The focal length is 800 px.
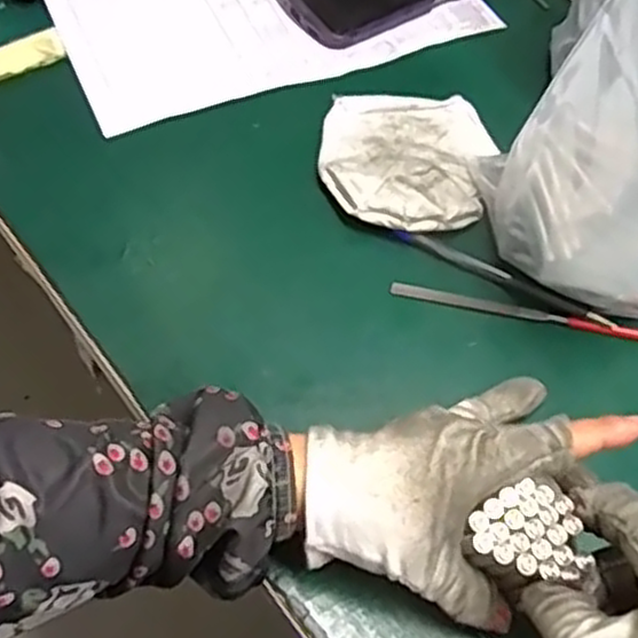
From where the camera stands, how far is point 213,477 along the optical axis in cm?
30.5

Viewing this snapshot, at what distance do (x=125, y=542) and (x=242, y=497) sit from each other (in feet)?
0.16

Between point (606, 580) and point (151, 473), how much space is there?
178 mm

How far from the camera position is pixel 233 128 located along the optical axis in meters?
0.51

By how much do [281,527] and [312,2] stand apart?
390mm

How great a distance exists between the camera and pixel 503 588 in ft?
1.06

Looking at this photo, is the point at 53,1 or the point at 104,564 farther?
the point at 53,1

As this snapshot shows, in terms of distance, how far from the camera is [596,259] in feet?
1.25

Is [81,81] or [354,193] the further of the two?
[81,81]

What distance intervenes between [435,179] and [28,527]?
11.47 inches

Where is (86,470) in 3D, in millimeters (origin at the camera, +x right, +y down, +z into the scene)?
(-86, 56, 300)

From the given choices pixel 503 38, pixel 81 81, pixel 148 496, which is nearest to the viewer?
pixel 148 496

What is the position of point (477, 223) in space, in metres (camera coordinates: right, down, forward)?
(0.093, -0.056, 0.469)

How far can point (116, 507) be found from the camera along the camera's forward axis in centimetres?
30.1

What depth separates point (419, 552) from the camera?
0.31 meters

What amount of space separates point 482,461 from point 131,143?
1.003 feet

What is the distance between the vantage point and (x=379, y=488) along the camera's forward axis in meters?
0.32

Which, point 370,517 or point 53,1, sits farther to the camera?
point 53,1

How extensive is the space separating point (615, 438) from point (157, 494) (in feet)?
0.61

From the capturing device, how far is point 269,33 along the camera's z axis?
0.56 metres

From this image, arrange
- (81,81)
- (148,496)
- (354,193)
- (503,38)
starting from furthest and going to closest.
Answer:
(503,38)
(81,81)
(354,193)
(148,496)

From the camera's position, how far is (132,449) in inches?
12.26

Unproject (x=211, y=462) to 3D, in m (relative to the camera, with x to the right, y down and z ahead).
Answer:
(-0.041, 0.055, 0.308)
